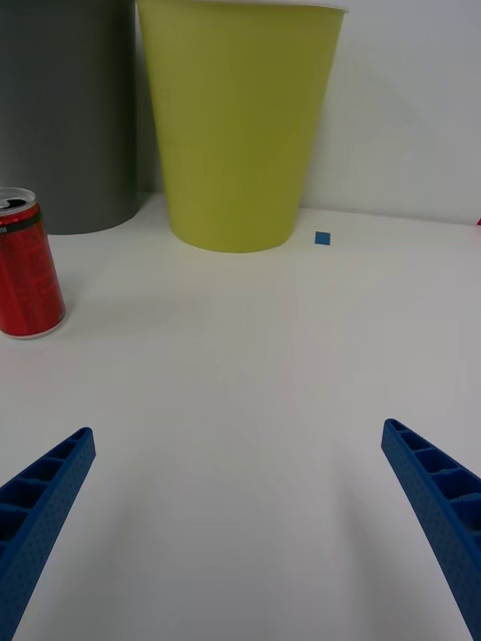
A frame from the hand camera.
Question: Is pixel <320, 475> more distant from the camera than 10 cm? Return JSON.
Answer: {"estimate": true}

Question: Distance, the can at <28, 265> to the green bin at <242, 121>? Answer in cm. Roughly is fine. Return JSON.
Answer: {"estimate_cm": 23}

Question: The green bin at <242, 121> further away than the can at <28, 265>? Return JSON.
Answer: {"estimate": true}

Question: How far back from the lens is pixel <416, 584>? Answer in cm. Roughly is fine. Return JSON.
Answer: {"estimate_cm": 18}

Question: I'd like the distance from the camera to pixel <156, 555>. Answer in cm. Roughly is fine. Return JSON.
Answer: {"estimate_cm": 19}

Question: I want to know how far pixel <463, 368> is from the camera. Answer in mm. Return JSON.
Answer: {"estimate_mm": 308}

